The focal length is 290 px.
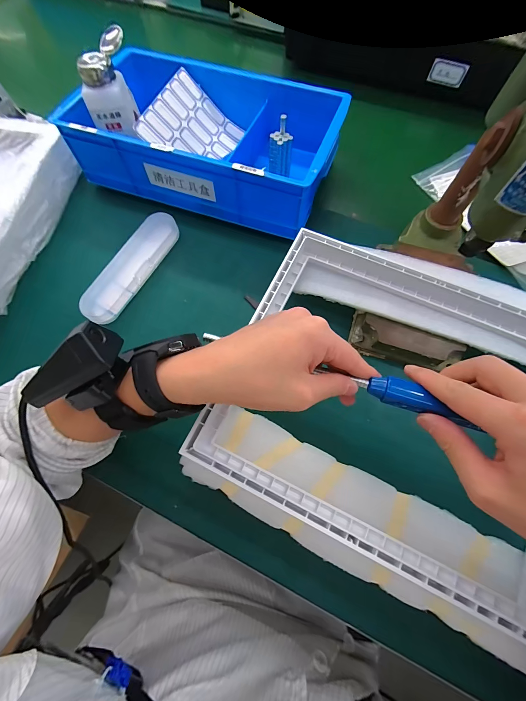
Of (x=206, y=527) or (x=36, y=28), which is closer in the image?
(x=206, y=527)

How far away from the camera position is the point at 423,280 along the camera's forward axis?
309 millimetres

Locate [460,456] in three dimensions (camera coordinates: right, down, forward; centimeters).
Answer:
(13.5, 7.2, 19.5)

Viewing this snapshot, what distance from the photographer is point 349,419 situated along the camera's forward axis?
1.072 feet

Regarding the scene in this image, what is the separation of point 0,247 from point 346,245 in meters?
0.415

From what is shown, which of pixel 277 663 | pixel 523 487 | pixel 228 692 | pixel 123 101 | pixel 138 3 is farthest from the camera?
pixel 138 3

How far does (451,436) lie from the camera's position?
0.203 m

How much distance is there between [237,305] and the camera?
0.380 metres

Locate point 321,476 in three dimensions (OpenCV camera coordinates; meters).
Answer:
(0.056, 0.122, 0.277)

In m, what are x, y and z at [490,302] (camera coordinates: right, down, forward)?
(0.234, -0.050, 0.295)

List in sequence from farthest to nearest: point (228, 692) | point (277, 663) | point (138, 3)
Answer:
point (138, 3), point (277, 663), point (228, 692)

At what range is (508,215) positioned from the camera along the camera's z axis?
202mm

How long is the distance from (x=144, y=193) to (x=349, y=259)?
31.1cm

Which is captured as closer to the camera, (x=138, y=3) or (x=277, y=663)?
(x=277, y=663)

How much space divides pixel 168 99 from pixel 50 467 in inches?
18.78

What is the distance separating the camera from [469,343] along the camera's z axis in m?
0.314

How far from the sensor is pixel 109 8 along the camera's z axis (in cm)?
65.6

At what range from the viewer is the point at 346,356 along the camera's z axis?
21.1 centimetres

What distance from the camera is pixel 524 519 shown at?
0.542ft

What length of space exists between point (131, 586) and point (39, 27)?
127.9cm

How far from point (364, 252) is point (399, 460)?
0.229 metres

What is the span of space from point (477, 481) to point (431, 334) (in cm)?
17.9

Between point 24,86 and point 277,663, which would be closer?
point 277,663
